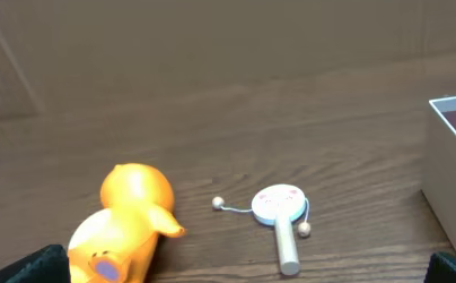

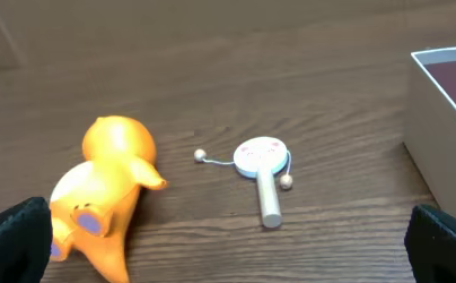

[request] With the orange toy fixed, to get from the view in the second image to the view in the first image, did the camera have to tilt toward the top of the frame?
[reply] Yes.
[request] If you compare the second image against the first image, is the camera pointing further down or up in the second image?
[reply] Down.
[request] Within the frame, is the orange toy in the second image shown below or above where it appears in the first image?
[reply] Above.
